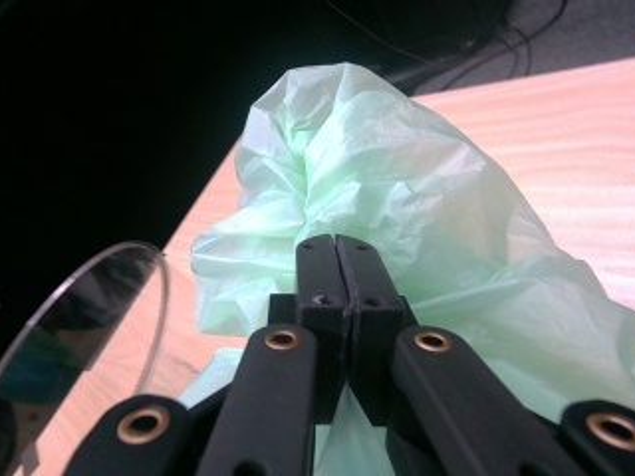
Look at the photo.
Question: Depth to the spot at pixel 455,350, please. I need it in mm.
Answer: 70mm

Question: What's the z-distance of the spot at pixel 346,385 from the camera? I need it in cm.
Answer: 8.4cm

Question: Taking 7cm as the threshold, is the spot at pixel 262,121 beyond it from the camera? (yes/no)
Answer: yes

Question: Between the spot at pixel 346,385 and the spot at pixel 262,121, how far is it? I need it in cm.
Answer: 11.7cm

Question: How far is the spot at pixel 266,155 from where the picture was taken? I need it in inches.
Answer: 6.5in

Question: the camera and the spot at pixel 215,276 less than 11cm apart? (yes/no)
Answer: no

